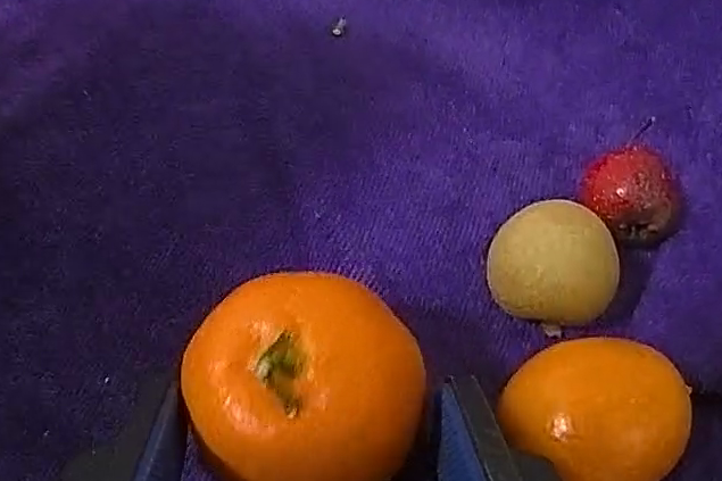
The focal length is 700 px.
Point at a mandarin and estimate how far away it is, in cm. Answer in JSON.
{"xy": [305, 383], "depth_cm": 10.2}
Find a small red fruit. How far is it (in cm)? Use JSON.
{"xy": [633, 193], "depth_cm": 14.2}
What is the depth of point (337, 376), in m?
0.103
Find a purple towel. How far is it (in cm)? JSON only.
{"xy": [191, 137], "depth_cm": 17.7}
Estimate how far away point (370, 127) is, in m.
0.177
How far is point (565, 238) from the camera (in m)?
0.129
